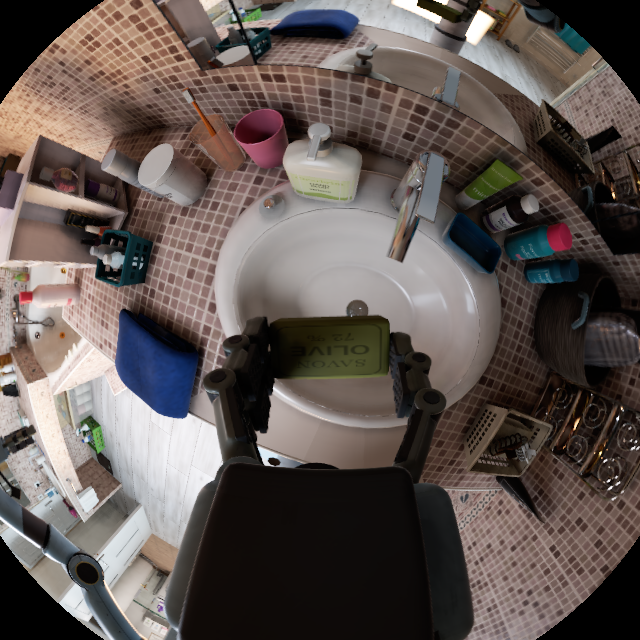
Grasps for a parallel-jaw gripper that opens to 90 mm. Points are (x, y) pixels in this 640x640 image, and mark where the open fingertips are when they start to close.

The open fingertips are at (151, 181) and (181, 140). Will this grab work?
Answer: No

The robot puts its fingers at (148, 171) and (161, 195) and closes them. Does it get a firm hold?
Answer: No

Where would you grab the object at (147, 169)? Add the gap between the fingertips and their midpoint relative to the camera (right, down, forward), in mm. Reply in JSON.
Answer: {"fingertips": [[150, 192], [181, 149]], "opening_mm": 90, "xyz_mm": [-261, -252, 275]}

